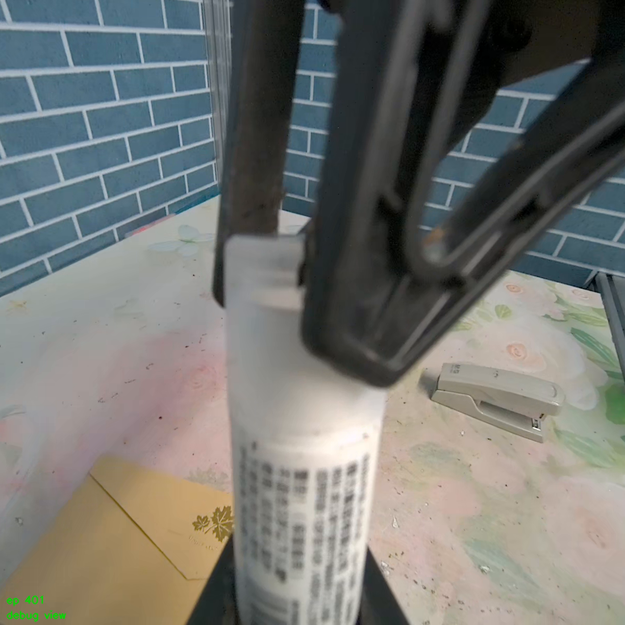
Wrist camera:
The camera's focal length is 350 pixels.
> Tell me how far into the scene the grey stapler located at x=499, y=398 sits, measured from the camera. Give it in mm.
Close to 323 millimeters.
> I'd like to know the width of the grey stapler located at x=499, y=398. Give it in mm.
49 millimeters or so.
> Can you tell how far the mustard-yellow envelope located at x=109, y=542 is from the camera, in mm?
About 247 millimeters.
